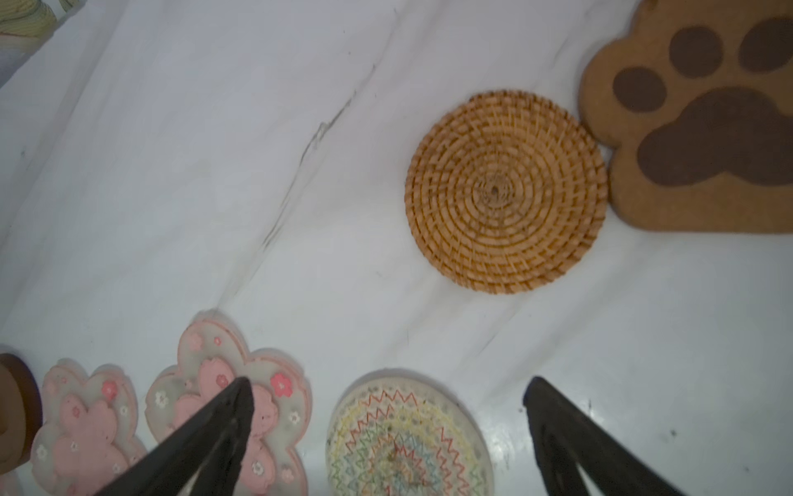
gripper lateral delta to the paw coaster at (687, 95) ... 148mm right
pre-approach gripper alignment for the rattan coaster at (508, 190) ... 72mm right; 38mm up
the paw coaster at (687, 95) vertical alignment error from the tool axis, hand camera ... 83mm up
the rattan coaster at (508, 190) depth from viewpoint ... 158mm
